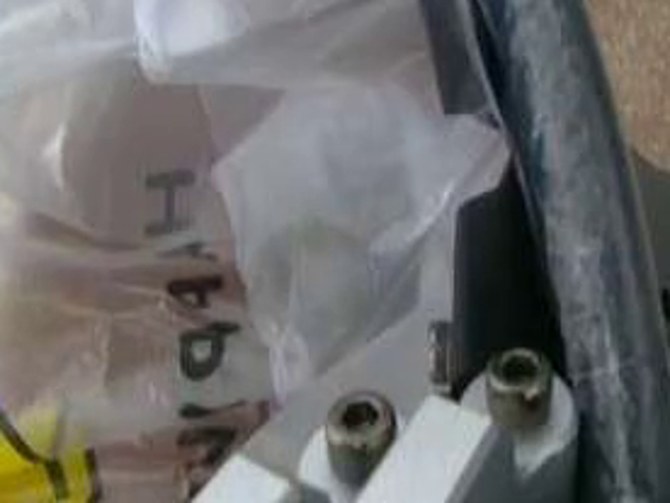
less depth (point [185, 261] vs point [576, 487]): point [576, 487]
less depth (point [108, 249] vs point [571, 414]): point [571, 414]
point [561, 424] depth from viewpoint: 8.1 cm
